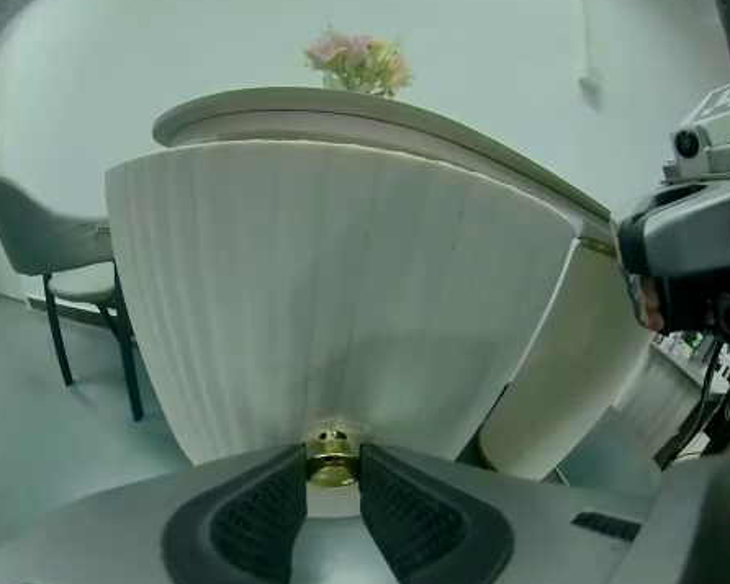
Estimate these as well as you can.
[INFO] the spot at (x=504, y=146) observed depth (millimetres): 201
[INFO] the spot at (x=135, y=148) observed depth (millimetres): 664
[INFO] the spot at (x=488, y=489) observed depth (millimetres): 53
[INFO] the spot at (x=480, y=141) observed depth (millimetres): 196
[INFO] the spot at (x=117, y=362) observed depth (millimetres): 768
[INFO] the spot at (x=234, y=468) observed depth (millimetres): 61
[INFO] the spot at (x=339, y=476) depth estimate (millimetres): 87
